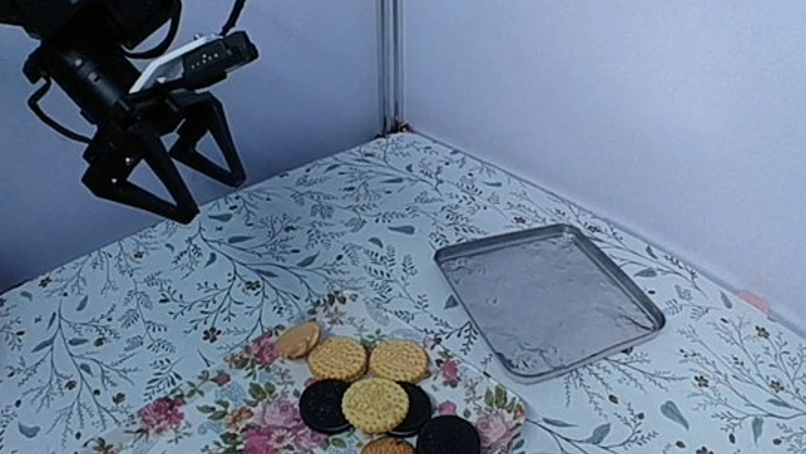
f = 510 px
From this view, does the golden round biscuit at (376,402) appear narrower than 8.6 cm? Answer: Yes.
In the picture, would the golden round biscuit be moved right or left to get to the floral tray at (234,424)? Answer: Left.
